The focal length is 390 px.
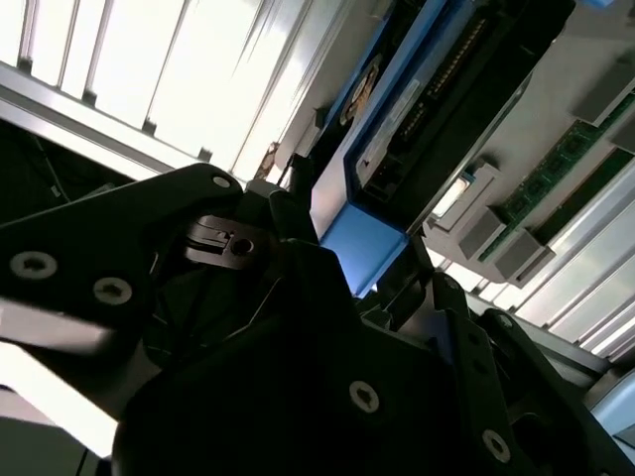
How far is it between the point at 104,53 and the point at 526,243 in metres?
0.302

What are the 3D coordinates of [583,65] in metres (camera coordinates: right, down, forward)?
(0.158, -0.101, 0.230)

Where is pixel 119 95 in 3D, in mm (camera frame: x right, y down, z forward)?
(-124, -89, 246)

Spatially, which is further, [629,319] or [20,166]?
[20,166]

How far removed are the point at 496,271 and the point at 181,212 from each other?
272 millimetres

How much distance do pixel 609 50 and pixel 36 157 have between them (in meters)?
1.290

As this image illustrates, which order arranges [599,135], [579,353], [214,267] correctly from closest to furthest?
[214,267] < [599,135] < [579,353]

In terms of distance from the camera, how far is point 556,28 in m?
0.091

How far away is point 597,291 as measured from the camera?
1.052 ft

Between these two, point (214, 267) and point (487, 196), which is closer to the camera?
point (214, 267)

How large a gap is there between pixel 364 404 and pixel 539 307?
32.4 centimetres

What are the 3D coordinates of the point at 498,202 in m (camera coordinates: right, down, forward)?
(0.127, -0.023, 0.272)

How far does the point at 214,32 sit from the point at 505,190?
213 mm

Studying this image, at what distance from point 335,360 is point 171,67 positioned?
0.230m

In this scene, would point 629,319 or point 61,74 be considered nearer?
point 61,74

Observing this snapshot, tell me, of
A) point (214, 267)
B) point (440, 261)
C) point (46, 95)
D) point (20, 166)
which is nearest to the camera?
point (214, 267)

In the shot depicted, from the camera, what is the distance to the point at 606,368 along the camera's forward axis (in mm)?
366

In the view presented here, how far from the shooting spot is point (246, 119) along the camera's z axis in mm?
254

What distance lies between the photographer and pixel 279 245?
0.322 ft

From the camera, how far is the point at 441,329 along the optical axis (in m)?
0.097

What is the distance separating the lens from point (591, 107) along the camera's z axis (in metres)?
0.229

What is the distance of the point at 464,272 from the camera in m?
0.312

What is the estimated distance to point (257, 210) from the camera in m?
0.111
